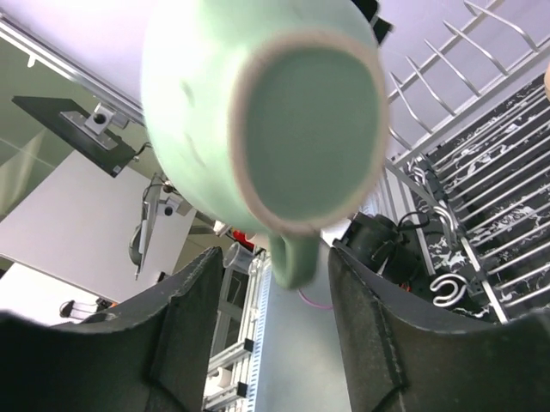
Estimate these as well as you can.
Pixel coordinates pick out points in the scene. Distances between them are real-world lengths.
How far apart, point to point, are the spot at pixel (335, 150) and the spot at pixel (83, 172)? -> ~255.2 cm
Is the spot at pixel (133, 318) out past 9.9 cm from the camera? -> No
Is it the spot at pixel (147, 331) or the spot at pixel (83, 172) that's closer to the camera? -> The spot at pixel (147, 331)
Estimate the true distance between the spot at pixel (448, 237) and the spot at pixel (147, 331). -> ~47.5 cm
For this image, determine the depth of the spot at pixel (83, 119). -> ~75.0 cm
